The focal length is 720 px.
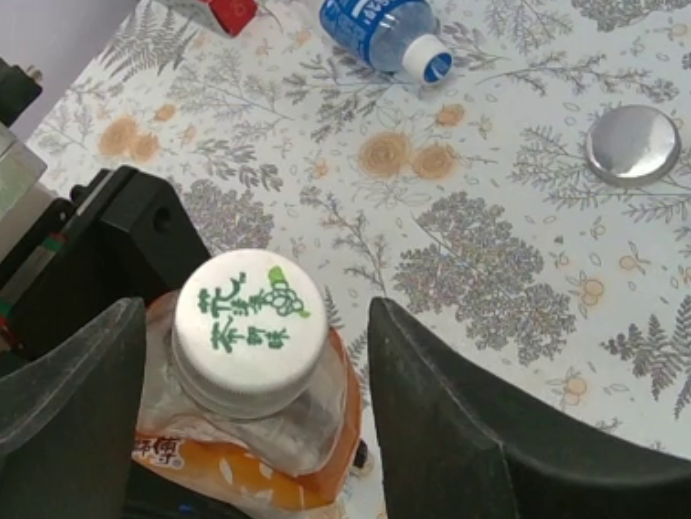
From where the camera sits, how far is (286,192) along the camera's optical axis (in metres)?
0.561

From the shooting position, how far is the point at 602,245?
1.484 feet

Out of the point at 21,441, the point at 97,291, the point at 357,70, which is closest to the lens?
the point at 21,441

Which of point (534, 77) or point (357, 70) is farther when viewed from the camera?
point (357, 70)

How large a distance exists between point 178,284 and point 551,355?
0.935ft

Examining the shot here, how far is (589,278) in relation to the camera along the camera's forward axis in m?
0.447

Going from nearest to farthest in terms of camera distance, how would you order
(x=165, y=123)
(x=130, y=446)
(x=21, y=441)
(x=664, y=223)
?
(x=21, y=441) < (x=130, y=446) < (x=664, y=223) < (x=165, y=123)

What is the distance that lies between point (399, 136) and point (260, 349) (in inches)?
16.78

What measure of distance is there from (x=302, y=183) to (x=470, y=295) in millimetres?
163

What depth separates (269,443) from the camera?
0.523 ft

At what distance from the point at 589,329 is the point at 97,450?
1.241ft

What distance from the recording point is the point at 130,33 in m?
0.725

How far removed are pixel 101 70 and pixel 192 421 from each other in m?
0.642

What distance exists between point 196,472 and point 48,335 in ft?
0.183

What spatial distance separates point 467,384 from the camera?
100 millimetres

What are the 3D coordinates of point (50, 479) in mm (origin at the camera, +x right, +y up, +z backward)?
(-33, -25, -79)

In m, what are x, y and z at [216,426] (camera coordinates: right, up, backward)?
(-0.030, -0.038, -0.164)

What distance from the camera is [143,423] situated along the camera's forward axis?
6.84 inches

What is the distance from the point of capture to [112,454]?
0.111m

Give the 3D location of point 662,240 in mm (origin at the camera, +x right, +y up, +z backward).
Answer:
(183, 12, -441)

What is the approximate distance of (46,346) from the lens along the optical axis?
192mm

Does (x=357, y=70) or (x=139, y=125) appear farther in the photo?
(x=139, y=125)

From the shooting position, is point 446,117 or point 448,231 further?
point 446,117
